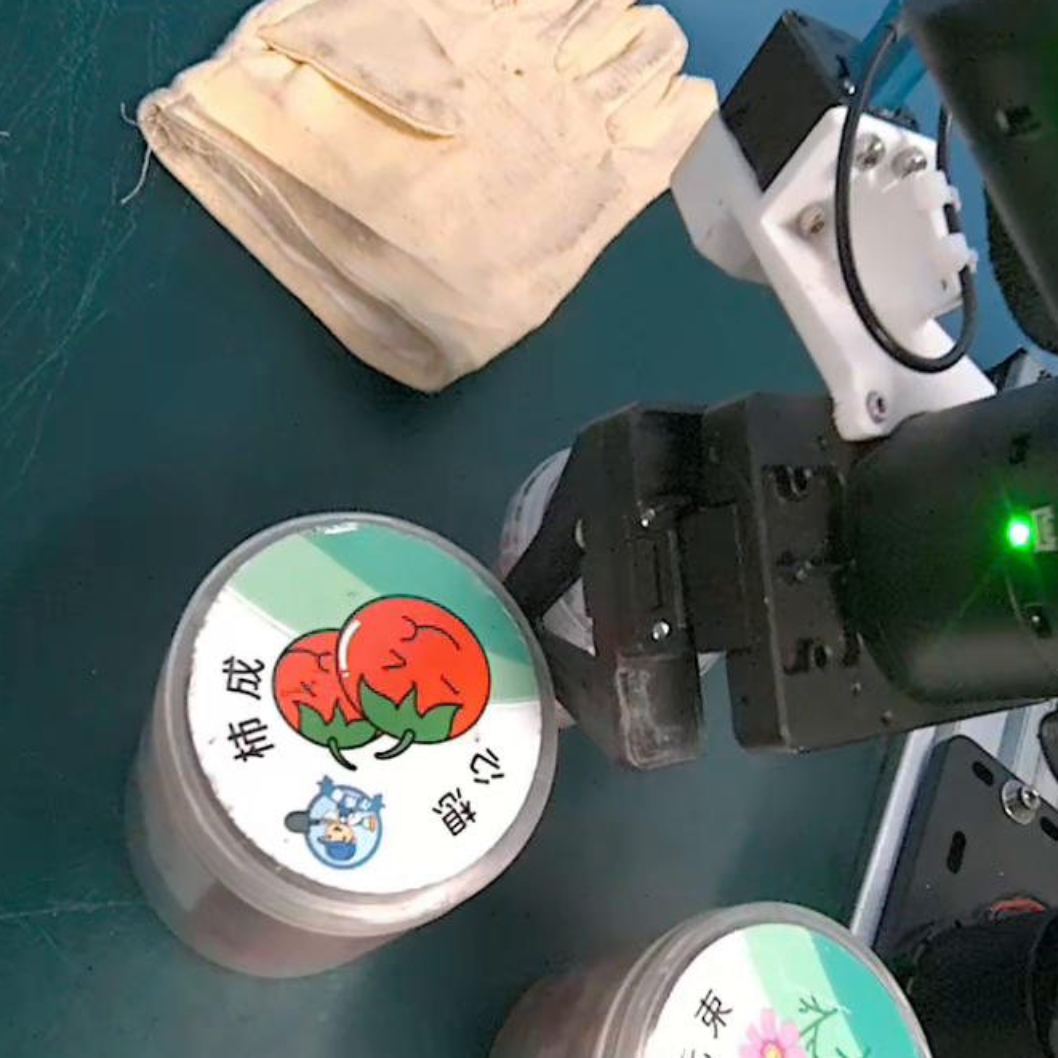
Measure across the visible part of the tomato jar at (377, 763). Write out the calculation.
True size ≈ 8.0 cm
Edge pixels: (156, 696), (540, 813)
Apparent size = √((540 − 156)² + (813 − 696)²) = 401 px
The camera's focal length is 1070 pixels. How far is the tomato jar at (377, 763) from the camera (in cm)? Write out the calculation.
Depth = focal length × true size / apparent size = 1070 × 8.0 / 401 = 21.3 cm
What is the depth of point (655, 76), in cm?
45.1
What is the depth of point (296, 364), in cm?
33.9
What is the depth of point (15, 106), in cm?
32.6
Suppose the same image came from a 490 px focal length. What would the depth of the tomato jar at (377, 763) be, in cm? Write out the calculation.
Depth = focal length × true size / apparent size = 490 × 8.0 / 401 = 9.8 cm
